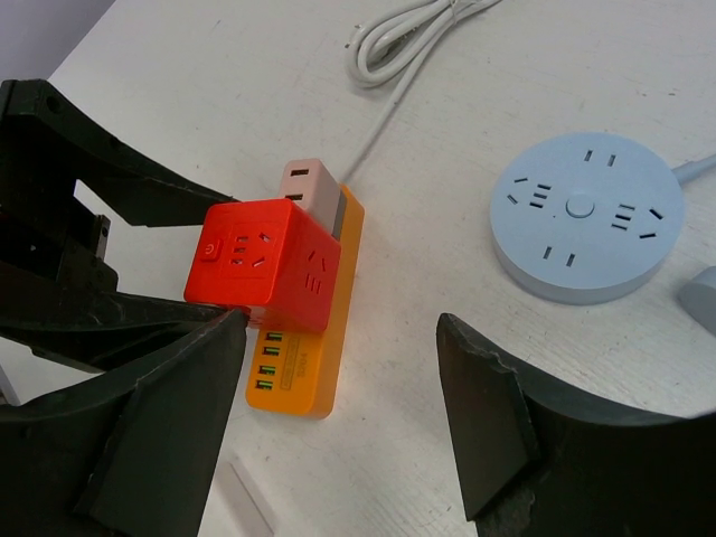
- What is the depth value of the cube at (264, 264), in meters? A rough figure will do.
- 0.22 m
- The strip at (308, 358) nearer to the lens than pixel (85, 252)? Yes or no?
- No
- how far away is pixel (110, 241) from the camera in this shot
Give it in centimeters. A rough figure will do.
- 42 cm
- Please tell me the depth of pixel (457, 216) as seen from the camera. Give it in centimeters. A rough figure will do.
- 30 cm
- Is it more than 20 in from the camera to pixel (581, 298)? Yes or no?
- No
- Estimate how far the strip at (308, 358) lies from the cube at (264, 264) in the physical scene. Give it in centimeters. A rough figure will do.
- 8 cm
